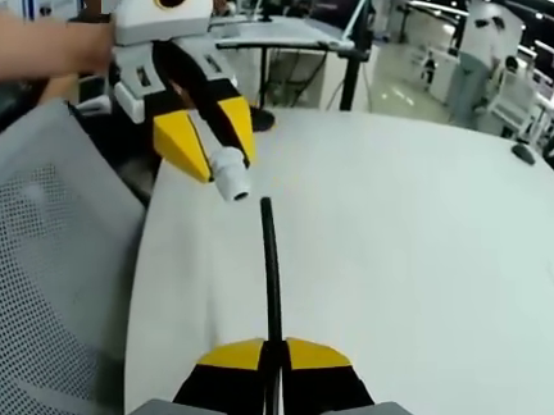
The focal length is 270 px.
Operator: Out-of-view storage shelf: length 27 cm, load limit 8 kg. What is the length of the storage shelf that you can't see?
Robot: 27 cm
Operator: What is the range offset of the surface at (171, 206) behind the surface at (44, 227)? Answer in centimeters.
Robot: The surface at (171, 206) sits deeper in the scene than the surface at (44, 227), by 13.5cm.
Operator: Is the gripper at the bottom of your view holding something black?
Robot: Yes, it is holding a thin black rod or cable.
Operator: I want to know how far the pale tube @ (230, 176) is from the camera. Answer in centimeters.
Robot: Measured from the camera, the pale tube @ (230, 176) is 14.4cm away.
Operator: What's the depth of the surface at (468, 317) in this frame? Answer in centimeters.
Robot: The depth of the surface at (468, 317) is 21.6cm.
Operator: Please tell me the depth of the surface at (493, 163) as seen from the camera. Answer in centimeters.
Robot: Measured from the camera, the surface at (493, 163) is 48.8cm away.
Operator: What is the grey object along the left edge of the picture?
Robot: A chair
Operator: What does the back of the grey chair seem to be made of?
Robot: Mesh fabric
